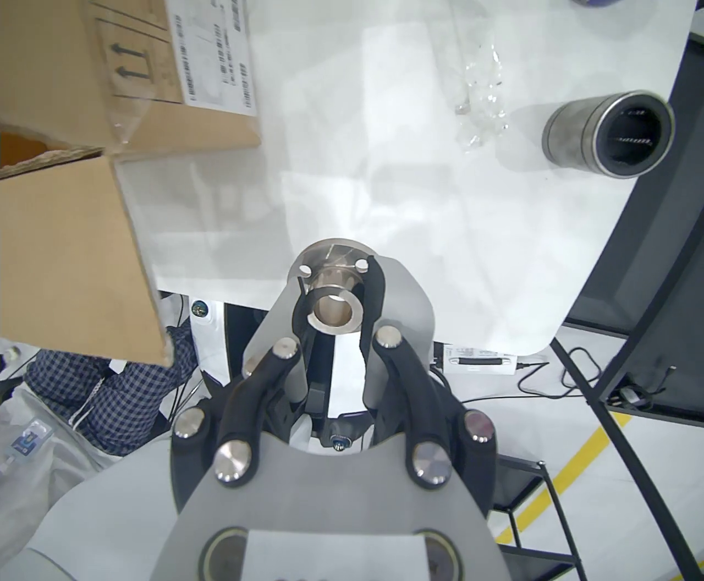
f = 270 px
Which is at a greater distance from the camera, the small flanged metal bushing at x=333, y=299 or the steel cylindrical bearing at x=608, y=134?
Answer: the steel cylindrical bearing
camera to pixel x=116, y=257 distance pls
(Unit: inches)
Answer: 5.3 in
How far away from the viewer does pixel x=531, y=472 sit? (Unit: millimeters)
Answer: 1099 mm
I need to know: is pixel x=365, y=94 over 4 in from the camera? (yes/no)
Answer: yes
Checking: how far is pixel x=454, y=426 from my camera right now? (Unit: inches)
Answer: 2.7 in
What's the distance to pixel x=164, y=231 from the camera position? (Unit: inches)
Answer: 13.0 in
